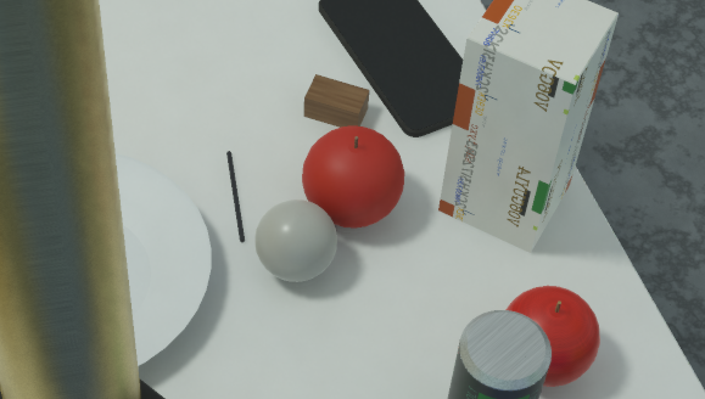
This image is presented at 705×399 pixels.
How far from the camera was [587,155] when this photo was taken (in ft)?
6.207

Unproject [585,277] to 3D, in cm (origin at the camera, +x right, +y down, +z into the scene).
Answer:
(16.4, 5.6, 98.9)

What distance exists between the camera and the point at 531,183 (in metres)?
0.942

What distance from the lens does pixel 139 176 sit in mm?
999

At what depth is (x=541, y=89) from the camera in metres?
0.872

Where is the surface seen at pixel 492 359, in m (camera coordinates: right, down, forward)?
(0.079, 0.090, 0.790)

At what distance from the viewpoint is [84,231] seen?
1.907 feet

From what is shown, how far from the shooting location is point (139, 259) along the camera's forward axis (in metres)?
0.975

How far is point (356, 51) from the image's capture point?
1097mm

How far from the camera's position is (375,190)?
960mm

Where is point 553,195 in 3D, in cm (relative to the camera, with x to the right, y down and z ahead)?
(14.0, -0.3, 97.8)

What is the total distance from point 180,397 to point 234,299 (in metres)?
0.082

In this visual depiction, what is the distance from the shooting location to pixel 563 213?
1023 mm
